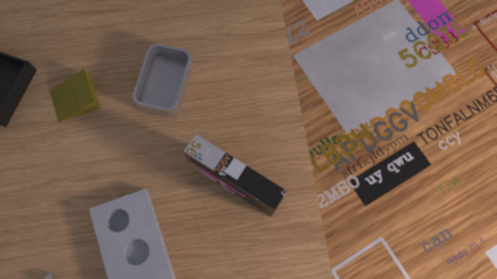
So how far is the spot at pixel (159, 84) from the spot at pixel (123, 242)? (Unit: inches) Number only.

7

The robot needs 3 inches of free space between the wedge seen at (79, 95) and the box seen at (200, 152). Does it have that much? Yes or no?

Yes

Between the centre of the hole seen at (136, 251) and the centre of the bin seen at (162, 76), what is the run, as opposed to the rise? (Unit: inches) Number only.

8

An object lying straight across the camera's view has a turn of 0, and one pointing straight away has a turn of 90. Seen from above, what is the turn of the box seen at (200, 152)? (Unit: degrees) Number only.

32

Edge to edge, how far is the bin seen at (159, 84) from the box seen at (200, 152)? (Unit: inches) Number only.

2

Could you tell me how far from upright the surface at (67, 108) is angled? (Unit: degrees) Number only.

64

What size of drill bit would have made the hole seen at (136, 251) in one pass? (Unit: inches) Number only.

1

